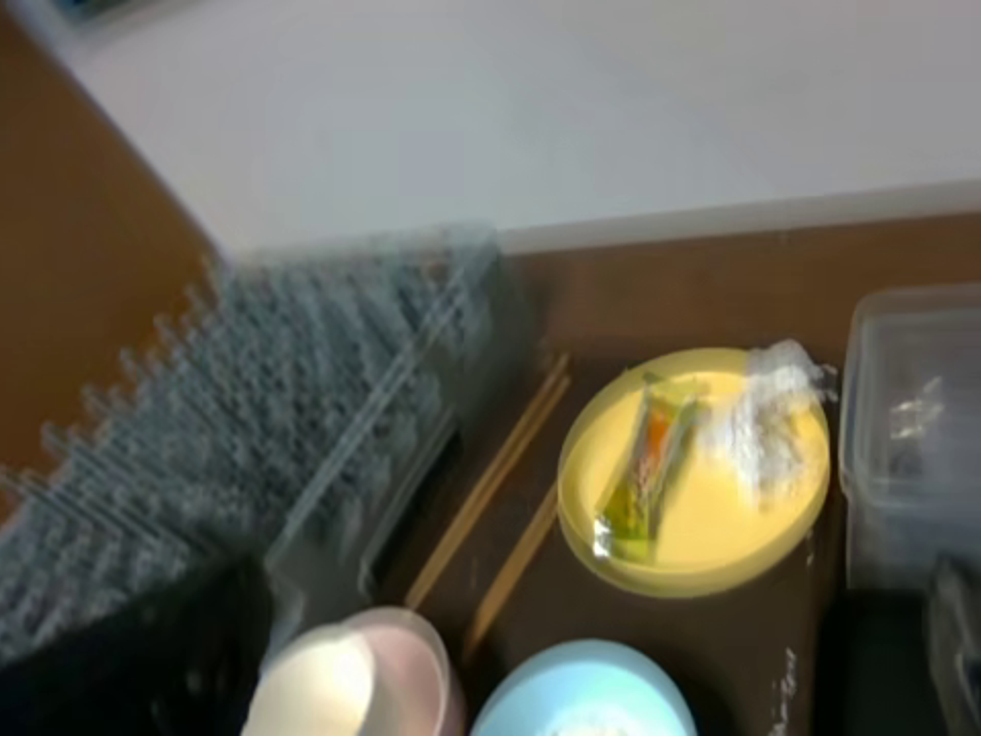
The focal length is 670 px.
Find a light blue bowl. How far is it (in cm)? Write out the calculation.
Location: (583, 675)
Opposite edges: (497, 687), (675, 687)
Apparent size = 675 - 497 = 178 px
Physical size ≈ 9.3 cm
Depth = focal length * physical size / apparent size = 670 * 9.3 / 178 = 35.0 cm
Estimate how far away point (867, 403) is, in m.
0.34
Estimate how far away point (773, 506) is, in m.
0.42
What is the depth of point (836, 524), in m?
0.39
